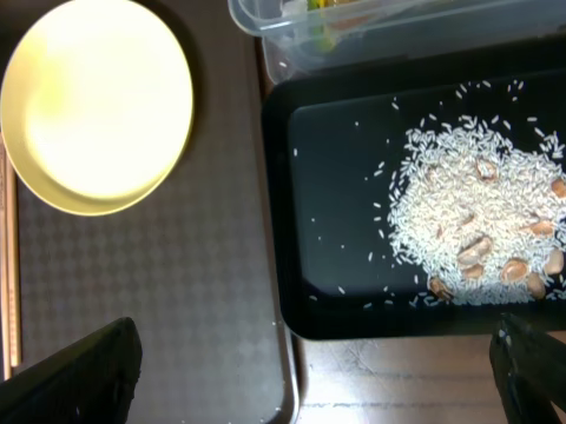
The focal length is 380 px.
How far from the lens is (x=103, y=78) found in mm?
347

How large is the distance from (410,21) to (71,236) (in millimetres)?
332

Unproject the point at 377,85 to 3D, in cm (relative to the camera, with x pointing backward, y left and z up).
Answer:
(-28.0, -7.1, 9.5)

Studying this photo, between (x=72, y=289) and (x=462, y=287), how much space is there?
1.105 ft

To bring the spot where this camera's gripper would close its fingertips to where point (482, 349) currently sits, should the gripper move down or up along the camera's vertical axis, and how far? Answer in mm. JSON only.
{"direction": "down", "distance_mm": 69}

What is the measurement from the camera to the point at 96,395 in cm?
8.4

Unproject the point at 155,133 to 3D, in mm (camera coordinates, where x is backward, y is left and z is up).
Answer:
(-336, 110, 68)

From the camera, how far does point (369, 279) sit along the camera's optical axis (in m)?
0.294

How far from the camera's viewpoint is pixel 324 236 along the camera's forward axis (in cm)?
30.3

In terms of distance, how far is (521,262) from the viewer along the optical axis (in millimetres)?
264

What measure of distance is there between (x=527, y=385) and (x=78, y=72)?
1.300 feet

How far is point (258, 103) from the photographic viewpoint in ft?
1.029

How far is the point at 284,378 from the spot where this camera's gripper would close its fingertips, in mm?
240

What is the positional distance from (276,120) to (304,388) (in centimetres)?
21.6

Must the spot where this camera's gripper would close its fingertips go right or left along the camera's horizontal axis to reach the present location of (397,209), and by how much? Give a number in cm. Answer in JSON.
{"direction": "right", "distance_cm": 8.2}

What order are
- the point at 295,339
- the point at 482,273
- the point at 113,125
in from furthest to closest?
1. the point at 113,125
2. the point at 295,339
3. the point at 482,273

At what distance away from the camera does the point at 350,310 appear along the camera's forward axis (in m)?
0.298

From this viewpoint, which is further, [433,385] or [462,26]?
[433,385]

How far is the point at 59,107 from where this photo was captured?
14.05 inches

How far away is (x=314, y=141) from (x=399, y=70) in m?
0.082

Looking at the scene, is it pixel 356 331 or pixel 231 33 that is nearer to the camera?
pixel 356 331

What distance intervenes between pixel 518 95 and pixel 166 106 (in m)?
0.278

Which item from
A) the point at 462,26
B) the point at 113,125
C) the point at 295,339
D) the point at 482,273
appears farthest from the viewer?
the point at 113,125

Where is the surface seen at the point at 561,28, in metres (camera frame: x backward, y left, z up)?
(-0.230, -0.178, 0.117)

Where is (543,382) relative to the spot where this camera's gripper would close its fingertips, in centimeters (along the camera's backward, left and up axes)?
(2.0, -4.8, -0.1)

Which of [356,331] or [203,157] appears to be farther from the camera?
[203,157]

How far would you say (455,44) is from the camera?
24.5 cm
